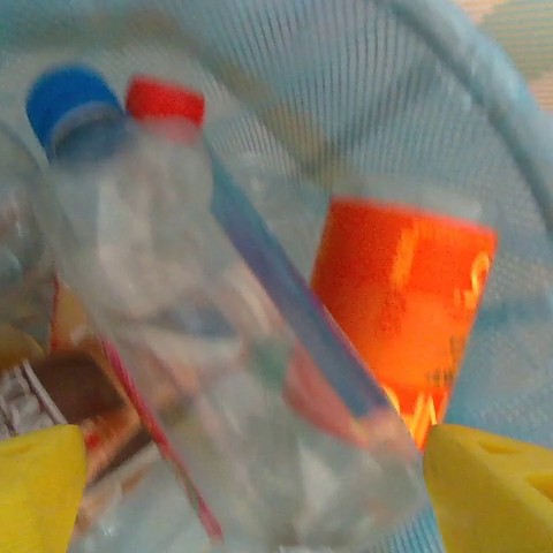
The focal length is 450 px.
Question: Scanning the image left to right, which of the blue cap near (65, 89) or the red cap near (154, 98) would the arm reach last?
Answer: The red cap.

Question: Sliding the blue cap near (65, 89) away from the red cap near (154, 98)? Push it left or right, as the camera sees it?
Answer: Left.

